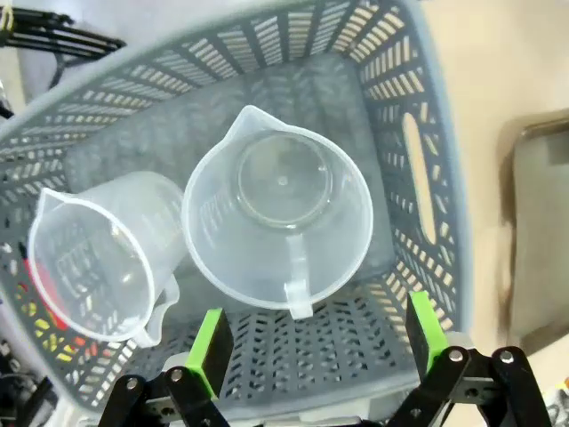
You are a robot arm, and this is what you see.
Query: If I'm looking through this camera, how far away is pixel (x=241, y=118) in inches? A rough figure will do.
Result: about 6 inches
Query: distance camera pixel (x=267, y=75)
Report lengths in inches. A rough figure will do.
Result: about 9 inches
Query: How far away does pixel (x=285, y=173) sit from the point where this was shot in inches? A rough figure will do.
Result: about 10 inches
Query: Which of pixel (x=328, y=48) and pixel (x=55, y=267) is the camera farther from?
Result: pixel (x=328, y=48)
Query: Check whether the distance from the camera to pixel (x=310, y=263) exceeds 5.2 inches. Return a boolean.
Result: true
